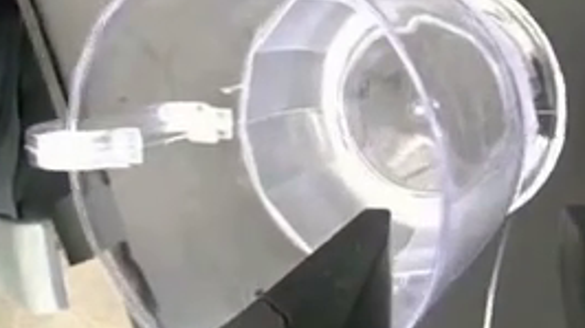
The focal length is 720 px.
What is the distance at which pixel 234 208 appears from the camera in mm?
238

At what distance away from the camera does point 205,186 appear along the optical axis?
0.796ft

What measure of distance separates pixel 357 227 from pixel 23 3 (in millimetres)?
221

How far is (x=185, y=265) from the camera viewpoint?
0.843 ft

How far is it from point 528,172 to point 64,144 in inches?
4.23

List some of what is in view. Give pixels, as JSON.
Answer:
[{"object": "clear cup", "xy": [304, 133]}]

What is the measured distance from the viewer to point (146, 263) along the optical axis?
269 mm

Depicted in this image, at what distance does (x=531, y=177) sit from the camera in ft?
0.573

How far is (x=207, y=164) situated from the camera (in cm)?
24.0

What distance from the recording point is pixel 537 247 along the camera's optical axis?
0.586 feet

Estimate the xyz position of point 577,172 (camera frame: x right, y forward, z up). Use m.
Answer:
(0.070, 0.167, -0.002)

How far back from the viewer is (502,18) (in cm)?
16.8

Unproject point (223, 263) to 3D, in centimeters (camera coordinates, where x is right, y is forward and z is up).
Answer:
(-2.2, 24.6, -3.3)
